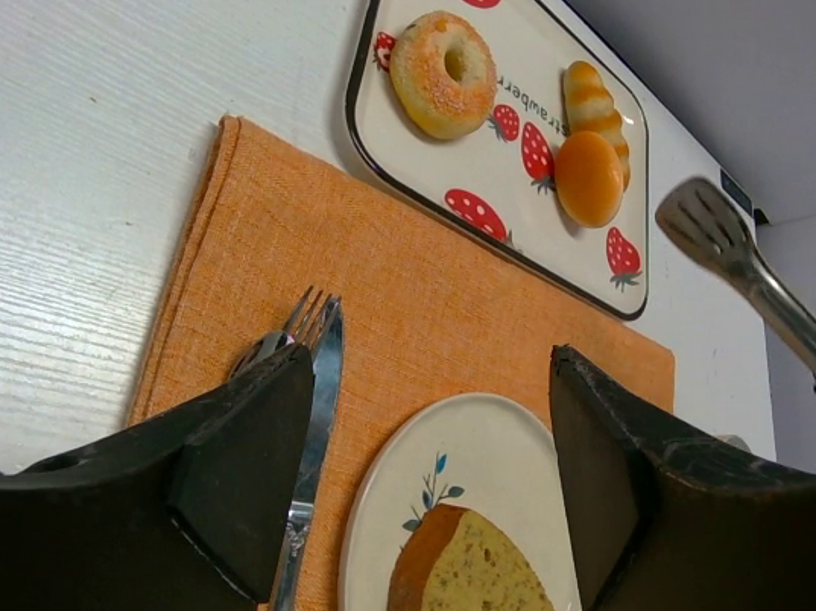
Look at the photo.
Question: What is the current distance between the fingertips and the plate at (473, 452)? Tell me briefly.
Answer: 252 mm away.

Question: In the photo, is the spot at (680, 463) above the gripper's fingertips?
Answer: No.

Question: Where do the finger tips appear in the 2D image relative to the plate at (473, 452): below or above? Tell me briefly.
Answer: The finger tips appear above the plate at (473, 452) in the 2D image.

